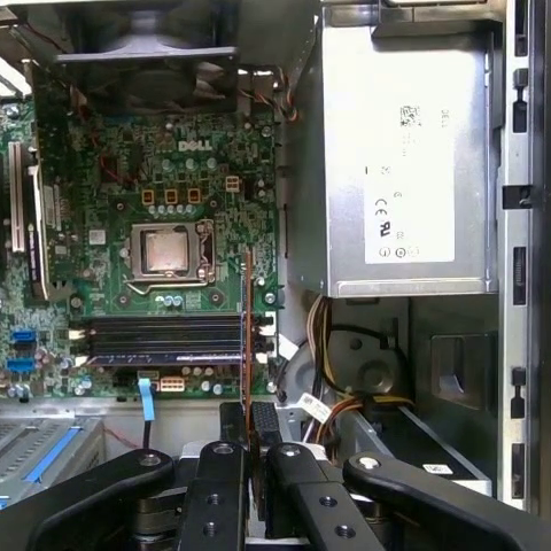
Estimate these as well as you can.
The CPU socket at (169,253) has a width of 5 centimeters.
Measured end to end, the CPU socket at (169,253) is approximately 7 centimeters.
